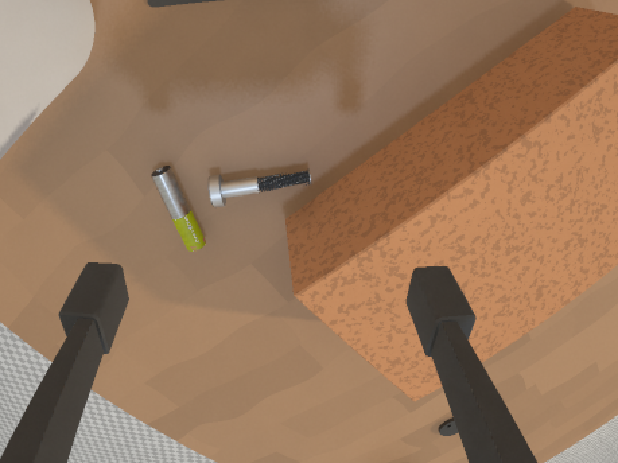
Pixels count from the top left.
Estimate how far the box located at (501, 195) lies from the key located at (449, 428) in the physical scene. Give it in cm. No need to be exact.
The distance is about 27 cm.
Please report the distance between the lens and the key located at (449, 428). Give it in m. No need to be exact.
I'd estimate 0.34 m.
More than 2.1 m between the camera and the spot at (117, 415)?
No.
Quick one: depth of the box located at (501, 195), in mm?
Its depth is about 153 mm.
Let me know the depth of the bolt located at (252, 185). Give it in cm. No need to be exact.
I'd estimate 20 cm.
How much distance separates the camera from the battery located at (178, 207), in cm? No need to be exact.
Somewhere near 20 cm.
